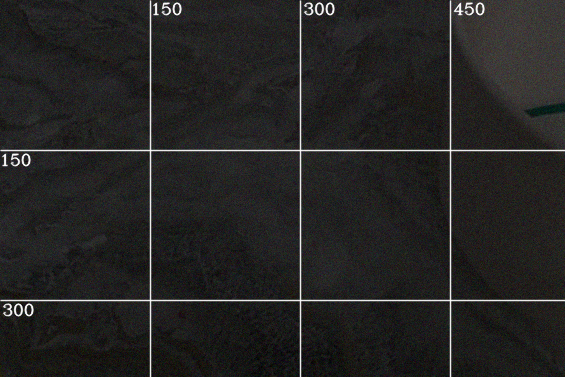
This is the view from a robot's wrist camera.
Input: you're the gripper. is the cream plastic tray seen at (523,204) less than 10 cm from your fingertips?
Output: Yes
